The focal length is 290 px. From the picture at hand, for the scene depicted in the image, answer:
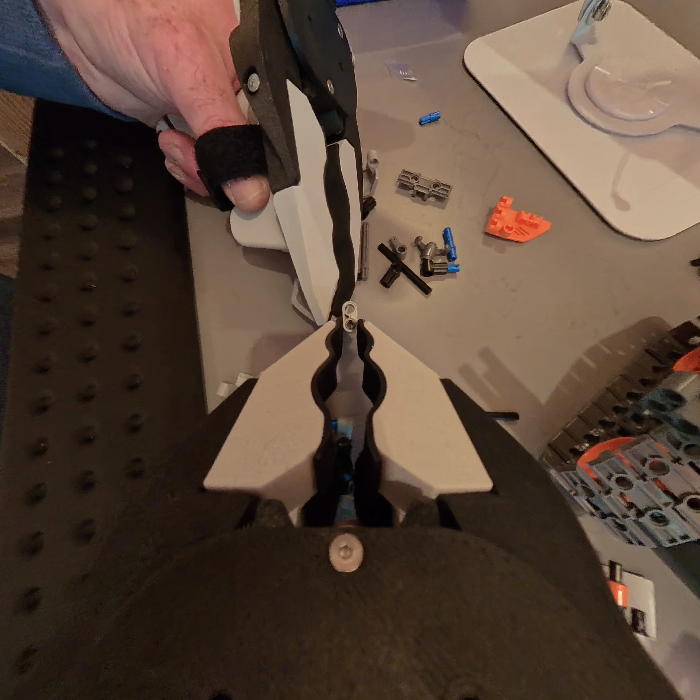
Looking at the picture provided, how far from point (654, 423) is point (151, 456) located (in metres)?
0.259

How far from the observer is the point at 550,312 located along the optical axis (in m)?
0.184

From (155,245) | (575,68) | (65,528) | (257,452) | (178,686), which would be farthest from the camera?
(575,68)

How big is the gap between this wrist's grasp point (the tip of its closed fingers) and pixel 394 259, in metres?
0.067

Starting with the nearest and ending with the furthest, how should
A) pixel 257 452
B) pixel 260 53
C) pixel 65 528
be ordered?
1. pixel 257 452
2. pixel 260 53
3. pixel 65 528

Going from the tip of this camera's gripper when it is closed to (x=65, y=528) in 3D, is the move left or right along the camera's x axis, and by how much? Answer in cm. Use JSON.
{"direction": "left", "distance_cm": 13.0}

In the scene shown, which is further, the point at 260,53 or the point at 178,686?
the point at 260,53

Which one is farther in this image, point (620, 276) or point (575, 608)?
point (620, 276)

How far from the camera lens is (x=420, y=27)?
265mm

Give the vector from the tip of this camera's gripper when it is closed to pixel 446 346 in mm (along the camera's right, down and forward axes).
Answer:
(58, 13, 27)

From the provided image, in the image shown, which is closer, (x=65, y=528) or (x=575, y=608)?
(x=575, y=608)

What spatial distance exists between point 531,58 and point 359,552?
1.220 ft

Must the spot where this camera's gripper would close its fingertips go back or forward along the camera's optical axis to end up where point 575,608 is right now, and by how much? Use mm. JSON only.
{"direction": "back", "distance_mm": 105}

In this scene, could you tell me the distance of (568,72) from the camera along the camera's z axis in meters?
0.240

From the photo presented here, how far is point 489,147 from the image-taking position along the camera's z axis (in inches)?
8.81

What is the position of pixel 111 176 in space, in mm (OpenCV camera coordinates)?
(-156, -114, 193)

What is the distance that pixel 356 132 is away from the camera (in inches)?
7.16

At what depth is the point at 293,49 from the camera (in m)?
0.123

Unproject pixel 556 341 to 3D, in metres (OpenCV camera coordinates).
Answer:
(0.126, -0.005, 0.179)

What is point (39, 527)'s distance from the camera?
0.134m

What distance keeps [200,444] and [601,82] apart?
357mm

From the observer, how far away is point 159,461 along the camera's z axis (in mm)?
141

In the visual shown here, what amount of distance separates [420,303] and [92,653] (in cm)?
18.3

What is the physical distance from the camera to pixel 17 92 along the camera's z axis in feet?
0.560

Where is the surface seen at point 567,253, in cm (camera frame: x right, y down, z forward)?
(14.5, -6.4, 19.6)

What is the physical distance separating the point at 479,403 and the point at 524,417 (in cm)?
2.5

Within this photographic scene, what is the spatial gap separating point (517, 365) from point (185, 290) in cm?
20.6
